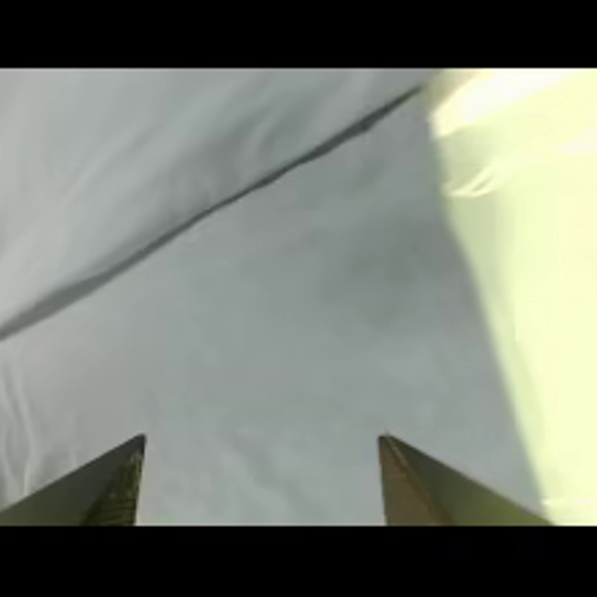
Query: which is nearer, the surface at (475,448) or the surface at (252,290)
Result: surface at (475,448)
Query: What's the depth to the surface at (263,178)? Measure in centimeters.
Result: 27.4
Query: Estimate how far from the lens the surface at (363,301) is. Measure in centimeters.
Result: 25.6
